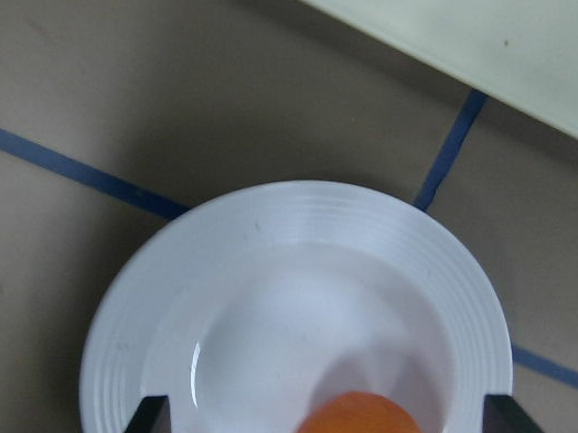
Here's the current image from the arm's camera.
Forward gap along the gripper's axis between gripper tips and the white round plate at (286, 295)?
4.4 inches
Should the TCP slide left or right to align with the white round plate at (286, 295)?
left
